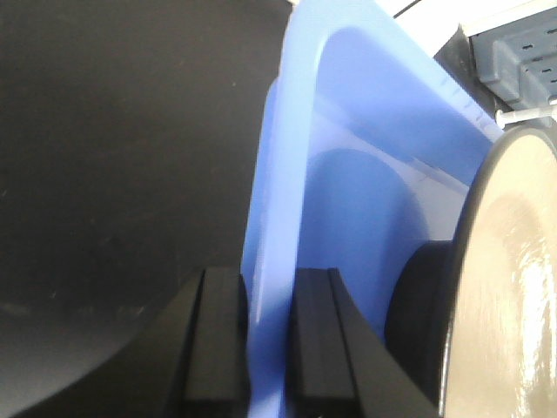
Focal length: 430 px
- distance camera to the spot at pixel (244, 52): 46 cm.
- distance camera to the spot at pixel (452, 394): 15 cm.
- distance camera to the spot at pixel (552, 340): 24 cm.
- distance camera to the spot at pixel (270, 293): 10 cm.
- distance camera to the spot at pixel (275, 178): 10 cm.
- distance camera to the spot at pixel (399, 346): 18 cm.
- the spot at pixel (244, 52) ↔ the spot at pixel (552, 340) distance: 36 cm.
- the spot at pixel (71, 281) z-depth: 31 cm.
